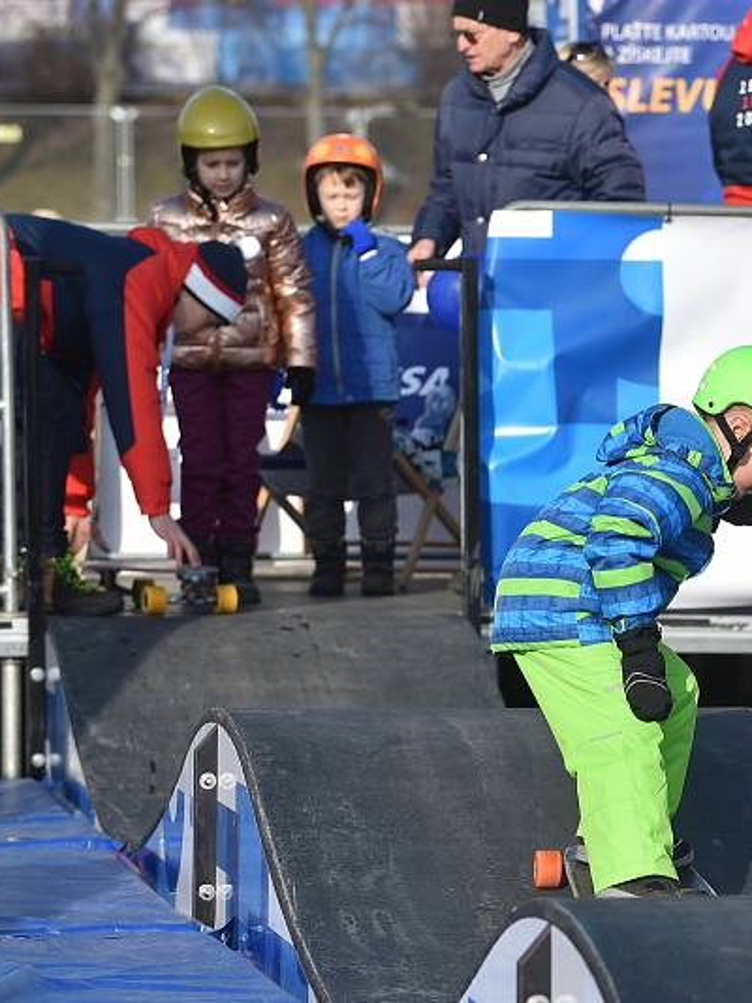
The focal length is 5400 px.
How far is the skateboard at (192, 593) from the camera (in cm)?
1918.7
